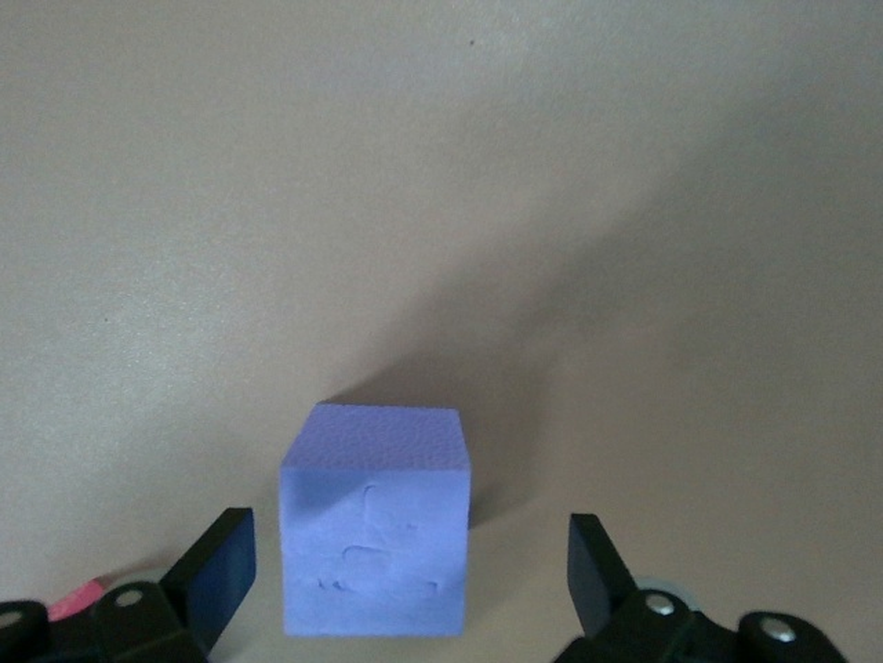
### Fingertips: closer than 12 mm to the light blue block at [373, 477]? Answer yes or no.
no

